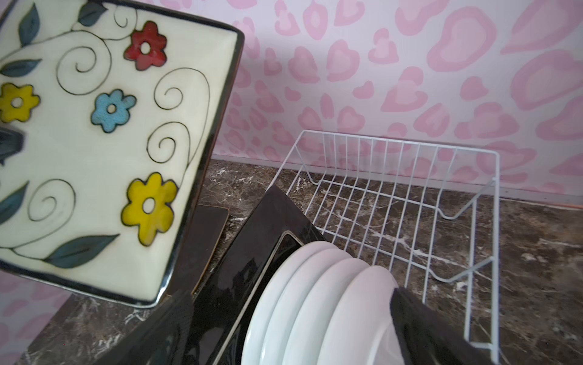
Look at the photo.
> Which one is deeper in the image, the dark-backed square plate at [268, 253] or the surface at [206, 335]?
the dark-backed square plate at [268, 253]
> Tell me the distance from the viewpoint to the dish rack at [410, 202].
415 mm
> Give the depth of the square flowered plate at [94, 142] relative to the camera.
168 mm
